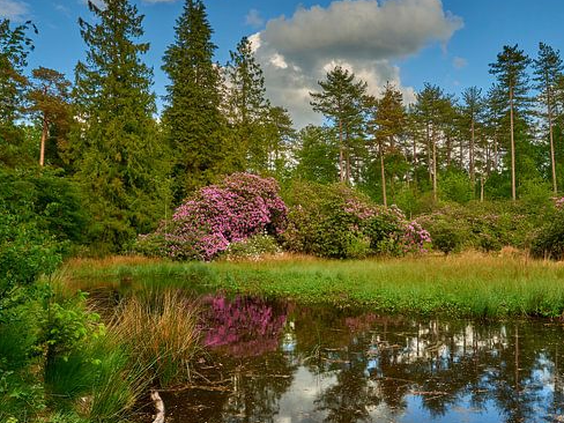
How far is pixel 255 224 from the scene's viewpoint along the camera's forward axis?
1963 cm

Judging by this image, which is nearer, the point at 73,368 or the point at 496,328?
the point at 73,368

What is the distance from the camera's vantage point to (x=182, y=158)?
2573 centimetres

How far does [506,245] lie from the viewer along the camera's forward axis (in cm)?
1940

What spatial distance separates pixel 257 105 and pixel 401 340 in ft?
80.8

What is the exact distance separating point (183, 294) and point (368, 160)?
3415cm

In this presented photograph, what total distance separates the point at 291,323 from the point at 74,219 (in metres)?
12.8

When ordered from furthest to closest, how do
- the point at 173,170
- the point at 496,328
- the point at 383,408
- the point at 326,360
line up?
the point at 173,170 > the point at 496,328 > the point at 326,360 > the point at 383,408

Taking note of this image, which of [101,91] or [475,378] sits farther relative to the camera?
[101,91]

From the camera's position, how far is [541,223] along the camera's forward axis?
63.7 ft

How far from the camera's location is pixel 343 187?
1932 centimetres

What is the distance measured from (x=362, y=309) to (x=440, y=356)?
3436 millimetres

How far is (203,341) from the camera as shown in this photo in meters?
6.60

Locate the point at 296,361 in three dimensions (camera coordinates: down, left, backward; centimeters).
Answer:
(194, -20, -556)

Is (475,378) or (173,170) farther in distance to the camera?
(173,170)

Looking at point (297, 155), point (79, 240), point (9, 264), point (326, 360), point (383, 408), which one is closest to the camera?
point (9, 264)

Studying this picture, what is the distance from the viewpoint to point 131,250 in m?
19.1

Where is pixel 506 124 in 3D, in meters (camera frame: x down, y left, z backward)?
(-7.38, -19.13, -36.28)

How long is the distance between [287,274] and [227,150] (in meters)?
14.8

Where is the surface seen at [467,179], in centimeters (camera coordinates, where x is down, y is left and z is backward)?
(-281, -1663, -3820)

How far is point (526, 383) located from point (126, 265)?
14.6 meters

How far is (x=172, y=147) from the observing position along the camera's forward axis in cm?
2601

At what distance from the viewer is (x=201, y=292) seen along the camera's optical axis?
11425mm
